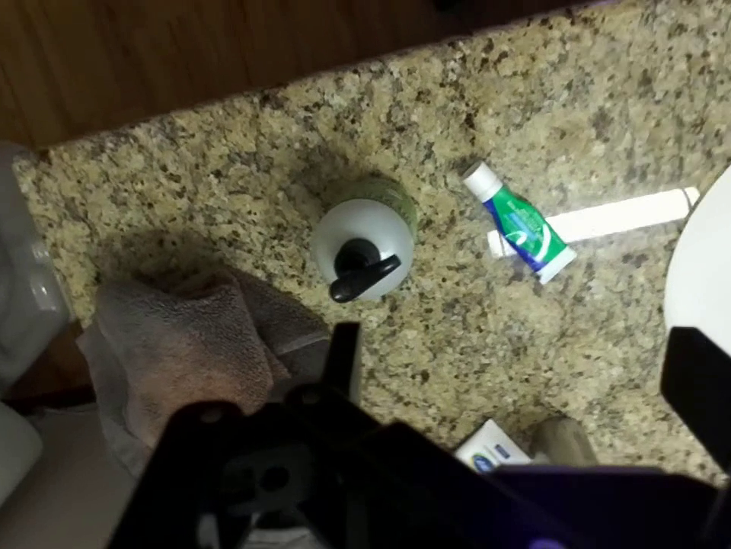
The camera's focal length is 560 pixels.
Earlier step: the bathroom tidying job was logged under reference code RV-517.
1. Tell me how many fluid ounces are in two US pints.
Two US pints contain 32 US fluid ounces.
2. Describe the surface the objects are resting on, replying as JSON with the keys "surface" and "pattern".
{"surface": "countertop", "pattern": "speckled tan and brown, granite-like"}
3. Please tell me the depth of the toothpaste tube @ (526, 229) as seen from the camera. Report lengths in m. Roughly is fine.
0.45
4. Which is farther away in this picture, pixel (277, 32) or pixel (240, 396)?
pixel (277, 32)
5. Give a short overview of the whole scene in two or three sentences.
The photo looks down on a speckled stone-look counter holding a pump bottle, a small green, blue and white tube, and a crumpled grayish-brown towel. Part of a round white object shows at the right edge, and another white tube-like item is partly hidden near the bottom. Dark gripper parts cover much of the lower area, and a dark wood surface is visible at the top left.
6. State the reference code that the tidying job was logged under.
RV-517
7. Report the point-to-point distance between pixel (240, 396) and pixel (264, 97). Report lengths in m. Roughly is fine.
0.23
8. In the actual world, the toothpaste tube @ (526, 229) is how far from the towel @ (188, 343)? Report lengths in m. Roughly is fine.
0.27
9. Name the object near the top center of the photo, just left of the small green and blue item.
A pump bottle
